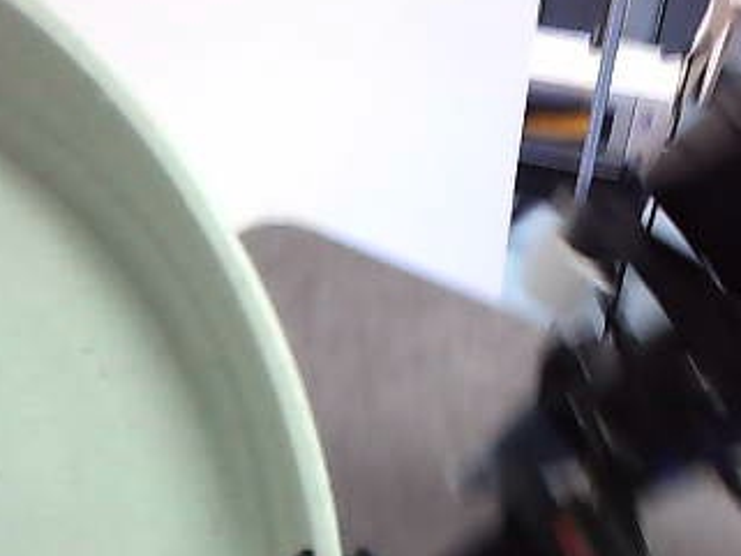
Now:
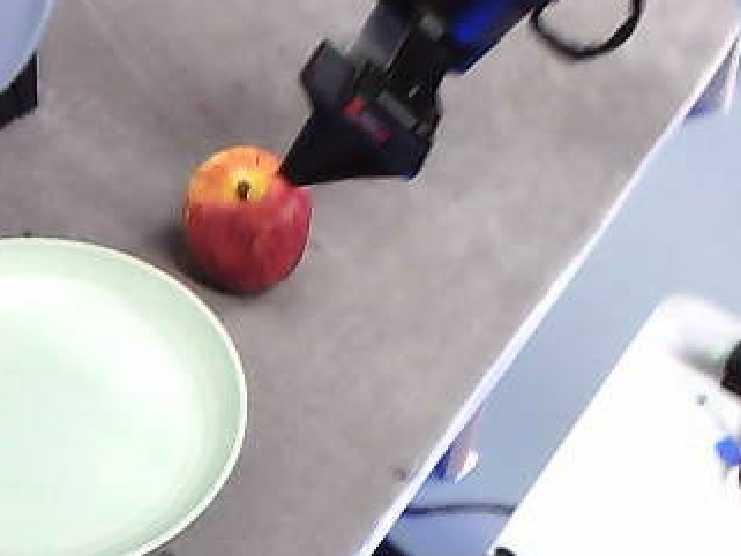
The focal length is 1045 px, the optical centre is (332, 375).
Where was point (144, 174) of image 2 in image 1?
out of view
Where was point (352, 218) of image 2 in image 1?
out of view
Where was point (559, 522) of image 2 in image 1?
out of view
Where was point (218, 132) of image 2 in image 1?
out of view
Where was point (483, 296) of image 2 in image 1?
out of view
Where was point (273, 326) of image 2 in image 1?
out of view
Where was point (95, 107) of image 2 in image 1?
out of view
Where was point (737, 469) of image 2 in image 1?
out of view
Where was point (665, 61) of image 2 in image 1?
out of view
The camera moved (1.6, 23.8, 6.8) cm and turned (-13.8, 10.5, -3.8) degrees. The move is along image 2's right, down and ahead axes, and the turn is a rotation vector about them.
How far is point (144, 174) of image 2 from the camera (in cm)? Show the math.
Same point in image 1: out of view, so can't triangulate
Depth: about 63.6 cm
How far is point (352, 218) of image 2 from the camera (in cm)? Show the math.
Same point in image 1: out of view, so can't triangulate
Depth: about 64.6 cm
